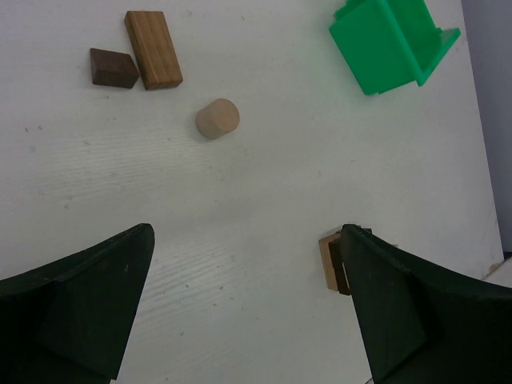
> After rotating the photo 90 degrees clockwise, is the small dark brown block at (113,68) lower or higher than the short tan cylinder at (218,119)?
higher
> Coming at the small dark brown block at (113,68) from the side opposite the short tan cylinder at (218,119): is that the left or right in the camera image?
left
